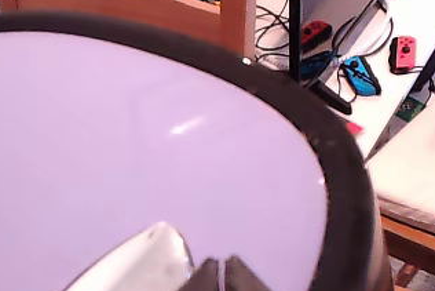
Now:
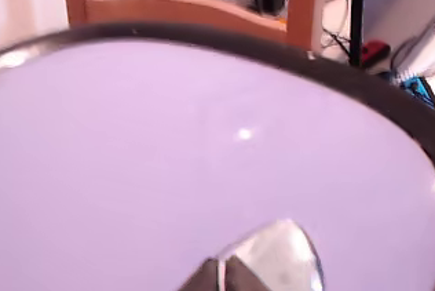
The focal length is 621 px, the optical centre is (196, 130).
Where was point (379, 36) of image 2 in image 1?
[321, 16]
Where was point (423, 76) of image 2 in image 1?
[363, 55]
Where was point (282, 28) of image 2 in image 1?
[217, 12]
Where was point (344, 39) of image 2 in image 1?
[286, 19]
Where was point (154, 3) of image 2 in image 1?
out of view
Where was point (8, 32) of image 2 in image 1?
out of view
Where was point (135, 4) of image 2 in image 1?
out of view
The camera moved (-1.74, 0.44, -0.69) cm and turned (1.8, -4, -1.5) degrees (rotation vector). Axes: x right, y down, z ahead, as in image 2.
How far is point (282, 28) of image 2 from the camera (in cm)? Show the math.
Same point in image 1: (217, 12)
Lens distortion: small
Without the rotation = (217, 12) rotated by (-1.8, 4, 1.5) degrees = (263, 33)
Disparity in x = 263 − 282 = -19 px
Pixels from centre = 263 − 196 = 67 px
Depth = (focal length × move right − pixels from centre × move ahead) ÷ disparity = (621 × (-1.74) − 67 × (-0.69)) ÷ (-19) = (-1080.54 − (-46.23)) ÷ (-19) = -1034.31 ÷ (-19) = 54.4 cm
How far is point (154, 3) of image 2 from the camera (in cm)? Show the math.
Same point in image 1: out of view, so can't triangulate
Estimated depth ≈ 59.4 cm
